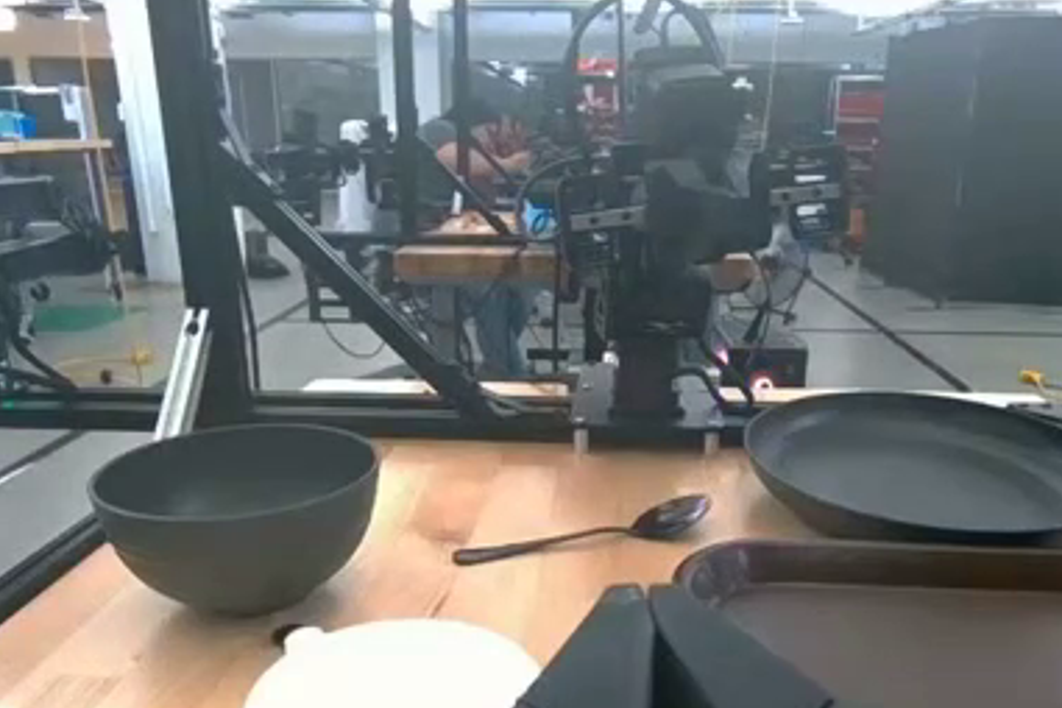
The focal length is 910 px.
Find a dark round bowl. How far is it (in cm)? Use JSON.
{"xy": [221, 531], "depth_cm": 42.0}
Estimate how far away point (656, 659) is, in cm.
8.6
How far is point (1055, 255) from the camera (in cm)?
533.3
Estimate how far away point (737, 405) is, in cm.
79.4
